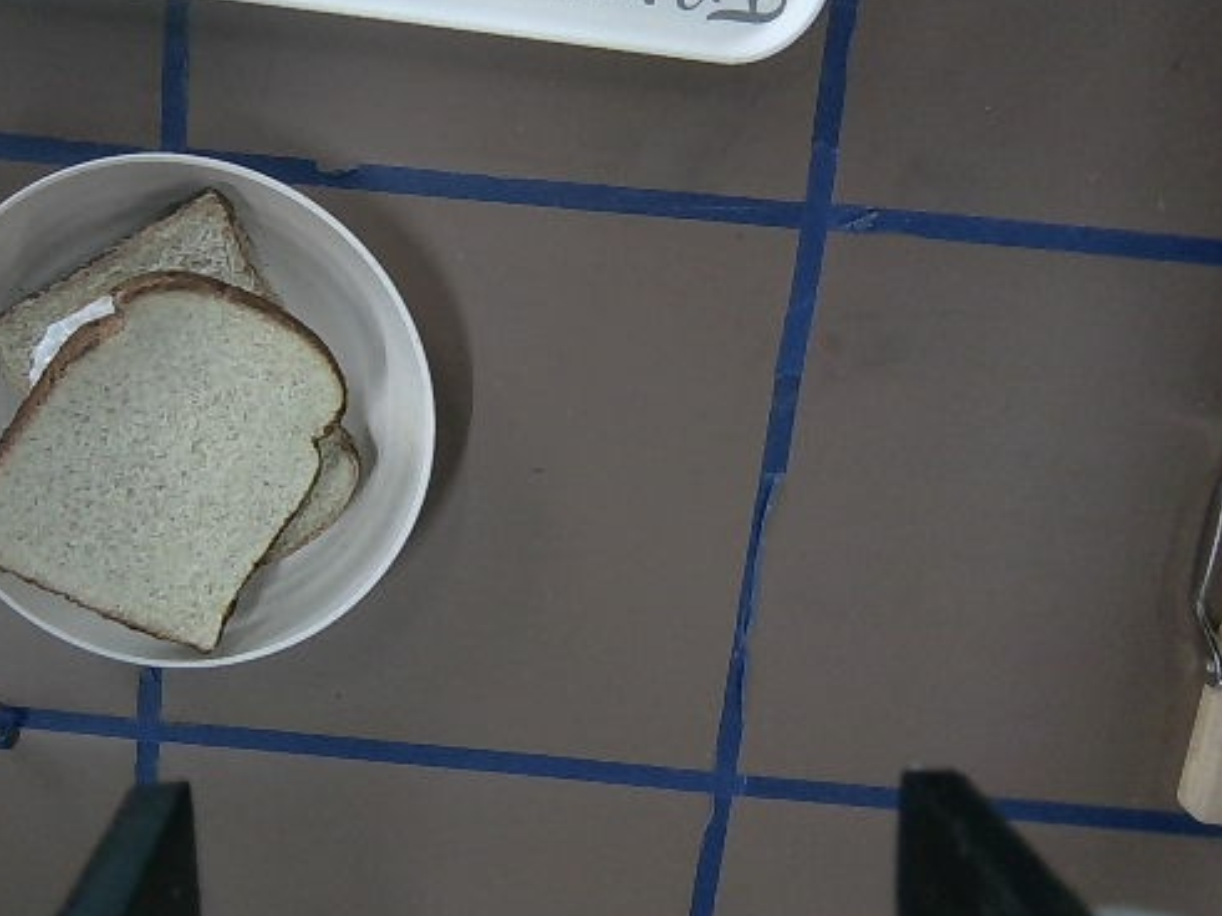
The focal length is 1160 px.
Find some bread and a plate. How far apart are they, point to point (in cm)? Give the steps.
Bread: pixel (158, 459), depth ≈ 41.9 cm
Plate: pixel (75, 212), depth ≈ 43.0 cm
Gap across the image ≈ 9.7 cm
Depth gap = 43.0 - 41.9 = 1.1 cm
Total distance = √(gap across the image² + depth gap²) = √(9.7² + 1.1²) = 9.8 cm
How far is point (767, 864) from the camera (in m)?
0.49
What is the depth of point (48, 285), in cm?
44.8
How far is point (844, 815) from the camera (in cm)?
48.9
